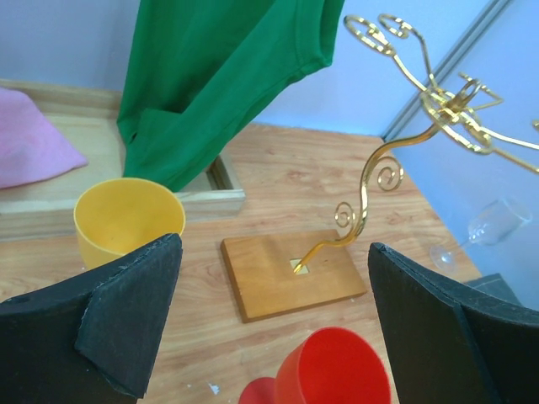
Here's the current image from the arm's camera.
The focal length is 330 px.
Relative to my fingertips, how far to the side is the pink garment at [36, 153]? A rough figure will do. Left: 33 cm
Along the gripper's pointing direction, how far is the fingertip plane from the green shirt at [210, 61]? A rough figure will do. 33 cm
Please report the left/right offset of the green shirt from the gripper. A rough figure will do. Left: 9 cm
Report the distance the pink garment lies ahead of the fingertips along the gripper's heading. A rough figure will do. 25 cm
